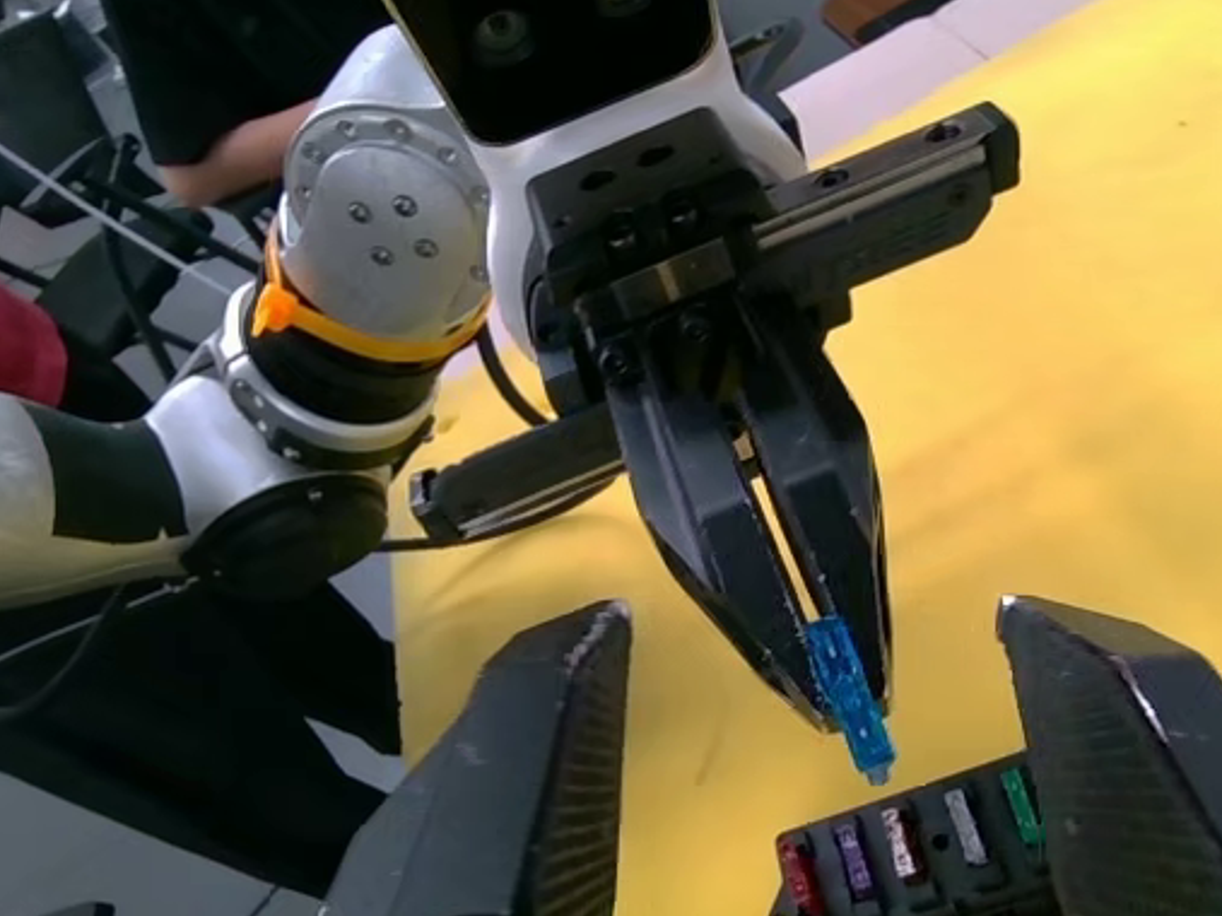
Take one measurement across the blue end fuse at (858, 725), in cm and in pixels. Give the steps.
True size ≈ 2.0 cm
Opposite edges: (819, 621), (881, 783)
Apparent size = √((881 - 819)² + (783 - 621)²) = 173 px
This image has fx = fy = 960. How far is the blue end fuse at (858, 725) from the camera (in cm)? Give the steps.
Distance = focal length · true size / apparent size = 960 · 2.0 / 173 = 11.1 cm
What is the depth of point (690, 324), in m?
0.149
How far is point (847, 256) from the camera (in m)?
0.157
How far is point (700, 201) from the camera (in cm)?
14.9
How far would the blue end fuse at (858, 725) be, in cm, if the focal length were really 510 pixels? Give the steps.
Distance = focal length · true size / apparent size = 510 · 2.0 / 173 = 5.9 cm
